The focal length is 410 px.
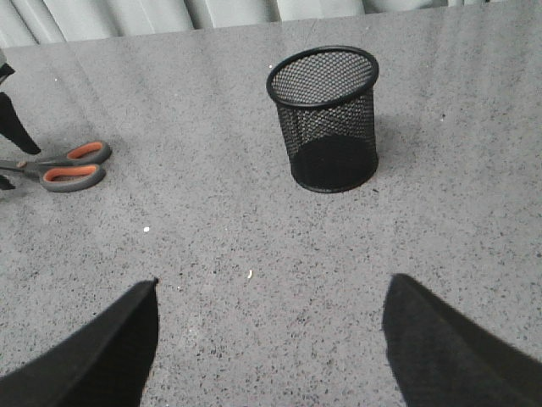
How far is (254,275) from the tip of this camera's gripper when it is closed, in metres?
0.208

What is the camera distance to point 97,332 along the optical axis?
3.33 inches

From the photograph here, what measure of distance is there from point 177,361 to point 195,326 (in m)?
0.026

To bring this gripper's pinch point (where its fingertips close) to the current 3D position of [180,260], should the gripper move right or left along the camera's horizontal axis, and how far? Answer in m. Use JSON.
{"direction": "left", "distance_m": 0.079}

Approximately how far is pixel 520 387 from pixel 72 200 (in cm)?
45.4

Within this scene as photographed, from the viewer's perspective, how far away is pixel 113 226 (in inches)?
15.64

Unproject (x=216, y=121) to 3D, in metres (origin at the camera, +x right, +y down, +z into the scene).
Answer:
(-0.069, -0.086, 0.492)

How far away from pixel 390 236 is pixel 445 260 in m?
0.043

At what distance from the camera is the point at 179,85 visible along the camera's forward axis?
577 mm

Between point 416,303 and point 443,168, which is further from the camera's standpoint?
point 443,168

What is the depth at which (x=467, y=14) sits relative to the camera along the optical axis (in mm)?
544

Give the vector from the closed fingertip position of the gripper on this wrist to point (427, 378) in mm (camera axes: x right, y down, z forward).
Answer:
(32, 7, -28)

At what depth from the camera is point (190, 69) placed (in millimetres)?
601

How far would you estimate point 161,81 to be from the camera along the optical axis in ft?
1.949

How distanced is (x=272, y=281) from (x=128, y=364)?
229 mm

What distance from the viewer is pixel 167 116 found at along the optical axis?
20.65 inches

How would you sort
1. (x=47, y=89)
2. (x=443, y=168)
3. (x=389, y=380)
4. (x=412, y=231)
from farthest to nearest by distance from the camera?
(x=47, y=89)
(x=443, y=168)
(x=412, y=231)
(x=389, y=380)

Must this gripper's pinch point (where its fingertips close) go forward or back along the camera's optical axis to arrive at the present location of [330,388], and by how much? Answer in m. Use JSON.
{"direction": "forward", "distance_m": 0.135}

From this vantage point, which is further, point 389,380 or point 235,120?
point 235,120

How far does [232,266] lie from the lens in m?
0.333

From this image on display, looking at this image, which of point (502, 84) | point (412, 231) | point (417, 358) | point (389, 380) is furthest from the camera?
point (502, 84)

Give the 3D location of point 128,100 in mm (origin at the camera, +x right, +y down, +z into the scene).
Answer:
(-202, -130, 576)

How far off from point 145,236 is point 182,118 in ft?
0.616

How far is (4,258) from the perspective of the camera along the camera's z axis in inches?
15.67

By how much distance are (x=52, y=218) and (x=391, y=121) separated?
0.360m

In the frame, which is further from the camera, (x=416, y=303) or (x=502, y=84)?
(x=502, y=84)

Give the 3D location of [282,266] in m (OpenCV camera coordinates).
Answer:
(0.006, 0.056, 0.323)
